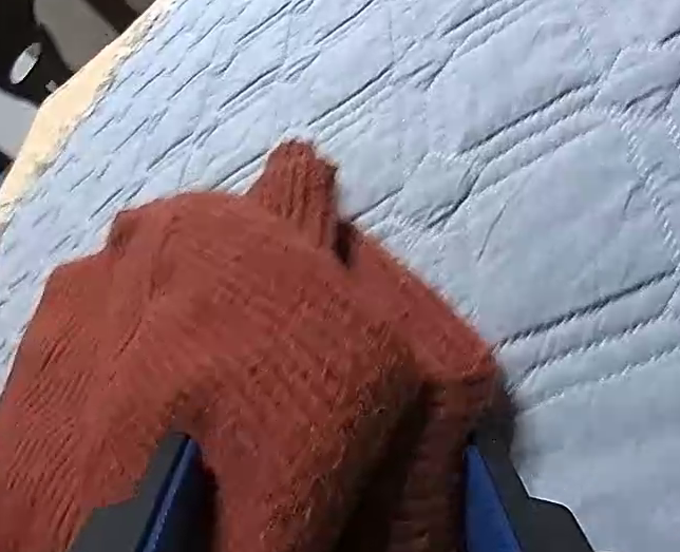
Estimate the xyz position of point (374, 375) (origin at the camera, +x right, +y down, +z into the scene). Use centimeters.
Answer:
(0.6, 1.7, 11.2)

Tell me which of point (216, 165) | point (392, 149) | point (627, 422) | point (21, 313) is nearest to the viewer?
point (627, 422)

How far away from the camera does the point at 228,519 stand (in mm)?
108

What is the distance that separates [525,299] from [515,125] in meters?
0.053

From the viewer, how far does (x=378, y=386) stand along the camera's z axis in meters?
0.111

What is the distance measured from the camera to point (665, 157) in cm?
12.4

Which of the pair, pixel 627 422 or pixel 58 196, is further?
pixel 58 196

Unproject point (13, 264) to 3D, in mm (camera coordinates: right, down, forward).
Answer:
(-260, -10, 473)

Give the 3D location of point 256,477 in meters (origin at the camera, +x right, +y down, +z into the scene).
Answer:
(-0.015, 0.035, 0.109)

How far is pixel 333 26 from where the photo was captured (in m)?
0.274

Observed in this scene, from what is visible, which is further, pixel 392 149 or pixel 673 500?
pixel 392 149

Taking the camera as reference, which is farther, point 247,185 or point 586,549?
point 247,185

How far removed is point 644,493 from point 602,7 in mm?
129

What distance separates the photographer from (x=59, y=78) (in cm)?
94.3

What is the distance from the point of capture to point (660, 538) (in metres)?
0.089

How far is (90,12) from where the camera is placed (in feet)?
3.055

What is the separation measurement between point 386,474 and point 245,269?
58 millimetres

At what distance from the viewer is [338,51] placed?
0.257 metres

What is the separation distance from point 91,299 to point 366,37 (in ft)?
0.478

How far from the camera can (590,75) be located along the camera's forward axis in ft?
0.493

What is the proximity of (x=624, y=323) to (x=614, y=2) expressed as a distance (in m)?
0.096

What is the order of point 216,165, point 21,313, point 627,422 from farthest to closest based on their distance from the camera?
point 21,313
point 216,165
point 627,422

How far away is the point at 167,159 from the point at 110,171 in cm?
9.1
